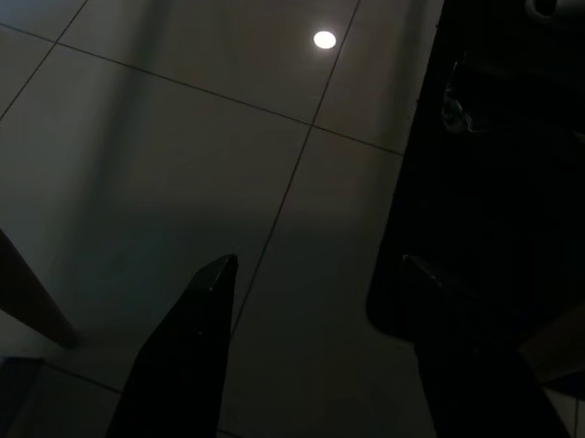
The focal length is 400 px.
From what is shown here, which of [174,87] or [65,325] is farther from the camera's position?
[174,87]

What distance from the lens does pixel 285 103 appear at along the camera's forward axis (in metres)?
0.90

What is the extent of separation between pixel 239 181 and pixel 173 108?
0.23m

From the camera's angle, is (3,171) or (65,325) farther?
(3,171)

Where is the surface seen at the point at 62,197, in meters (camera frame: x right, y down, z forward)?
(-0.461, -0.043, 0.807)

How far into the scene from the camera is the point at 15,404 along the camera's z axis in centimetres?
65.1

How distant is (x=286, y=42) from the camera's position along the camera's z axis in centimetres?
95.8

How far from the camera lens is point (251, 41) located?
0.95m

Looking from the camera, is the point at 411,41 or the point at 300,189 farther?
the point at 411,41

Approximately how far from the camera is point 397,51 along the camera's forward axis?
3.191ft

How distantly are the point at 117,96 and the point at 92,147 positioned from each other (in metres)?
0.13

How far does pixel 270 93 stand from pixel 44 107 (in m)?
0.48

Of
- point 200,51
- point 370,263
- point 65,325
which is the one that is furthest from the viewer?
point 200,51

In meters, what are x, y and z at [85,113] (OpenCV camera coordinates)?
(-0.443, -0.226, 0.862)

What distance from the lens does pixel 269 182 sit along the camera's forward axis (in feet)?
2.75

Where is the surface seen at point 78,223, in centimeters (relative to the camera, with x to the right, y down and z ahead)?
(-42.2, 1.0, 79.3)

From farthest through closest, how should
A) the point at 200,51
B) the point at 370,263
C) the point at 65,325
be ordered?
the point at 200,51 > the point at 370,263 > the point at 65,325

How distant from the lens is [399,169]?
2.837ft

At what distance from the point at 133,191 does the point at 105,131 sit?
0.501 feet

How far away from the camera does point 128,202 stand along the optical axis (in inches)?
31.90

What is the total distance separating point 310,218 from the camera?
0.82 meters

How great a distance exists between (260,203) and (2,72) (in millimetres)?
635

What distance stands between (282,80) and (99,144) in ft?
1.38
